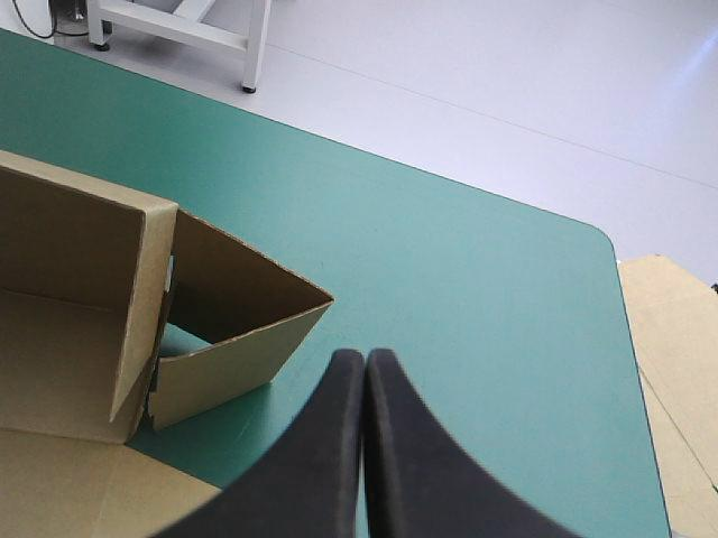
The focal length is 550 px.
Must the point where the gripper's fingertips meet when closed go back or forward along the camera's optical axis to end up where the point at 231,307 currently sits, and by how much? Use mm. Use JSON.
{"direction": "forward", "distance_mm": 304}

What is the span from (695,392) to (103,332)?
834 mm

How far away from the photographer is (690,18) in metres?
3.622

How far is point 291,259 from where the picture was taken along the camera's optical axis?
56.8 centimetres

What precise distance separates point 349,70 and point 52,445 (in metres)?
1.903

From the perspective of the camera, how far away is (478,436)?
48.6cm

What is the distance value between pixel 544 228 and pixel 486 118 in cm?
149.3

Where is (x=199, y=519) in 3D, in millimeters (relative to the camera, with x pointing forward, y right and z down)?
(62, -17, 30)

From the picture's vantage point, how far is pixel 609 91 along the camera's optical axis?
2547 mm

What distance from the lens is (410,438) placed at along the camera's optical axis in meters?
0.083

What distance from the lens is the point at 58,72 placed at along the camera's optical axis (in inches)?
26.72

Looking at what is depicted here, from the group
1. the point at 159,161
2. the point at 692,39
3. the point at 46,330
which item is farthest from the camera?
the point at 692,39

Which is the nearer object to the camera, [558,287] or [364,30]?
[558,287]

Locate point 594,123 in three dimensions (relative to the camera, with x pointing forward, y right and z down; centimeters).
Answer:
(229.9, 97.2, -49.1)

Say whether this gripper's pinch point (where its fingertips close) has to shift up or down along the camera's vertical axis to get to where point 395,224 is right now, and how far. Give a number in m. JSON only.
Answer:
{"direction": "up", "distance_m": 0.054}

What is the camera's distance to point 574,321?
61.4cm

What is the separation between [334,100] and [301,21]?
1.789ft

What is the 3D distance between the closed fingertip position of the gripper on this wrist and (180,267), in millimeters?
312

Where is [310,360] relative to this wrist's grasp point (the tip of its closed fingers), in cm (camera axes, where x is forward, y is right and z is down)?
(37.1, -4.4, 7.3)

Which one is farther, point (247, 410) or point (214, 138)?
point (214, 138)

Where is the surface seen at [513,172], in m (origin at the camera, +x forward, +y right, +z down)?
(1.913, 0.535, -0.245)

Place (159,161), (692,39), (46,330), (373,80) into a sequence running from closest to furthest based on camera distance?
(46,330)
(159,161)
(373,80)
(692,39)

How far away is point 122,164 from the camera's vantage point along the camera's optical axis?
1.971 ft

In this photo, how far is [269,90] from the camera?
6.194 feet

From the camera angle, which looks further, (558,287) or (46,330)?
(558,287)

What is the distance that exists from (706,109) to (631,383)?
8.654ft

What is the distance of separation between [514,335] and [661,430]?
0.373 m
